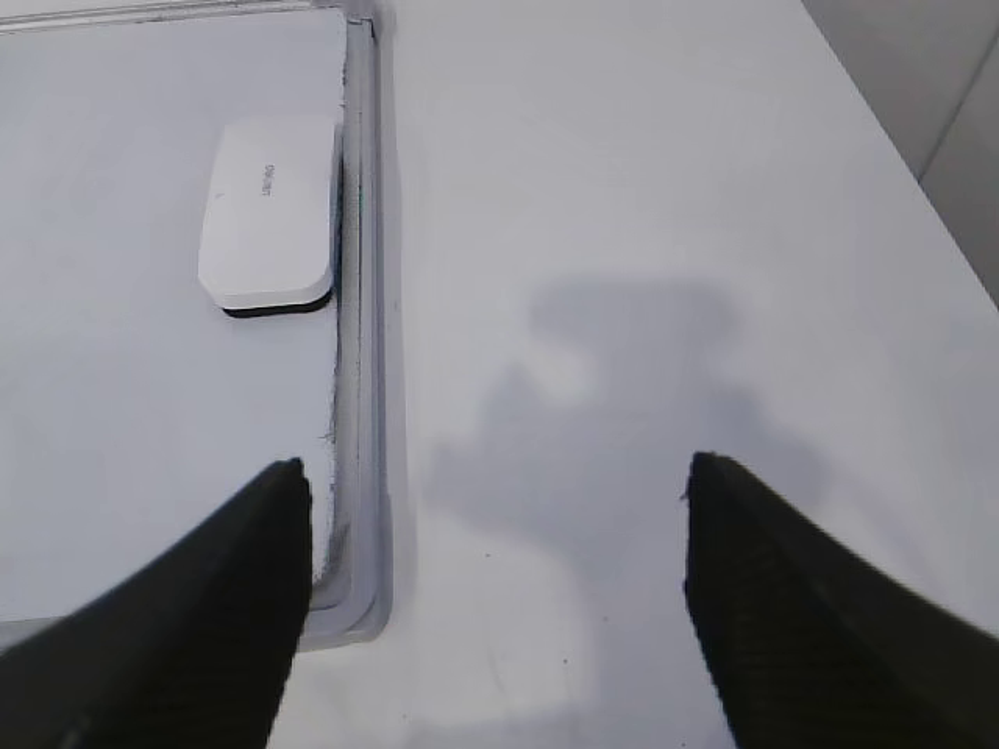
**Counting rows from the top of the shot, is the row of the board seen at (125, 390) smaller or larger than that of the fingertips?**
Smaller.

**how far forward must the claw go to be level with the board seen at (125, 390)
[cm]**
22.6 cm.

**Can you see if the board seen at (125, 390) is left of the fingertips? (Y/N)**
Y.

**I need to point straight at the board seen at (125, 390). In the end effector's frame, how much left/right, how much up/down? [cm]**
17.0 cm left and 9.6 cm down.

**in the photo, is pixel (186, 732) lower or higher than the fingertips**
Lower.

